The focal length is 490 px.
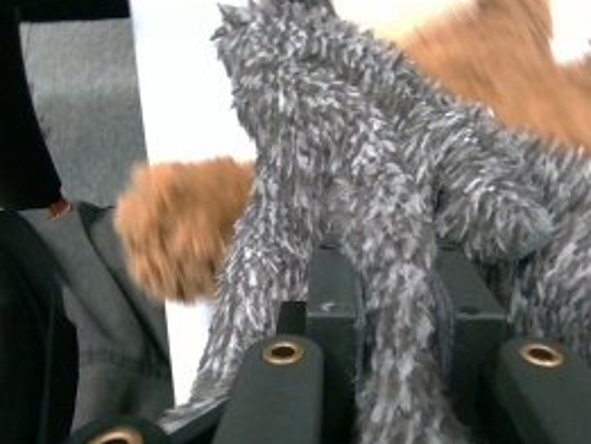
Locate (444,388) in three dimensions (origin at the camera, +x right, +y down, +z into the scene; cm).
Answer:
(2.4, 2.6, 7.5)

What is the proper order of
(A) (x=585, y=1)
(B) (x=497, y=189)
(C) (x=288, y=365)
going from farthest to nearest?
(A) (x=585, y=1)
(B) (x=497, y=189)
(C) (x=288, y=365)

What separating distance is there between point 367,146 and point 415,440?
0.197ft

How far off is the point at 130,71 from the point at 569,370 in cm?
150.4

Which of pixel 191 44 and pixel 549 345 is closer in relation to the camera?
pixel 549 345

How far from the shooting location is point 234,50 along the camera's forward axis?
14.5 cm

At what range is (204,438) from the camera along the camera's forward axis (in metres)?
0.066

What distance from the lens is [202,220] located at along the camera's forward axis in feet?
0.478

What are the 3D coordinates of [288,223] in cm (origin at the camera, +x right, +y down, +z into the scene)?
(-0.1, 0.0, 10.5)

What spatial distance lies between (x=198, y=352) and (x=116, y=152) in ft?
3.676

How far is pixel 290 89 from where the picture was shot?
0.406ft

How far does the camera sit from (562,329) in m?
0.089

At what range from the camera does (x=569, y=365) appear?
0.063m

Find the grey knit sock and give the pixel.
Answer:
(399, 193)

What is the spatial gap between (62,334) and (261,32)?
24.2 centimetres

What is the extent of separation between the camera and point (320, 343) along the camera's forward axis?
74 mm

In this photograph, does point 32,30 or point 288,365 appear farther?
point 32,30

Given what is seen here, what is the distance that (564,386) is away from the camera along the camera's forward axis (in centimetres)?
5.9
